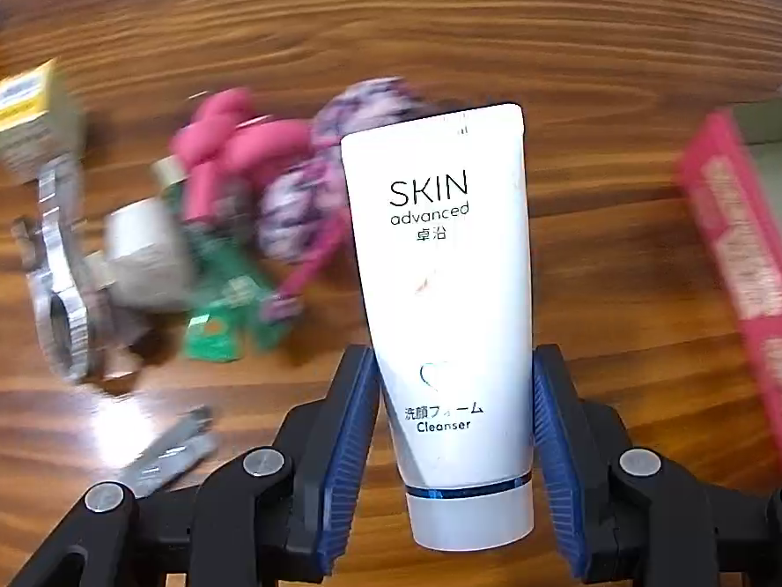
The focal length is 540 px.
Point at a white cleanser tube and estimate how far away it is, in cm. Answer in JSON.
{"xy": [436, 190], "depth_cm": 10.1}
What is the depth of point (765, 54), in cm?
39.5
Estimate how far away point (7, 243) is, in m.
0.240
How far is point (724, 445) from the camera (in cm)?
23.7
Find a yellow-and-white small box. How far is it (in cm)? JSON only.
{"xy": [35, 122], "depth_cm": 22.9}
